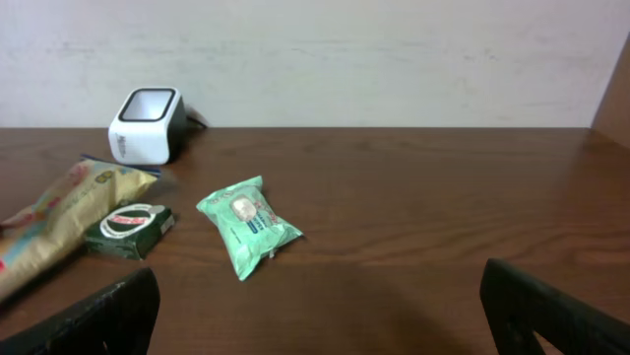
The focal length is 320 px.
The white barcode scanner near (148,128) on the left side of the tool? Write 1 for yes and 0 for no. 1
Left of the end effector or right of it, where's the small dark green packet near (125,235)? left
Report fingertip-to-mint-green packet near (254,231) range. 22.7 centimetres
Work out how far left or right the yellow wipes pack near (42,232) is from the claw. left: 26.0 centimetres
How far ahead of the fingertips, in the direction they point, is the yellow wipes pack near (42,232)? 18.0 centimetres
Looking down the gripper's axis, how far ahead of the tips is the white barcode scanner near (148,128)? 37.3 centimetres
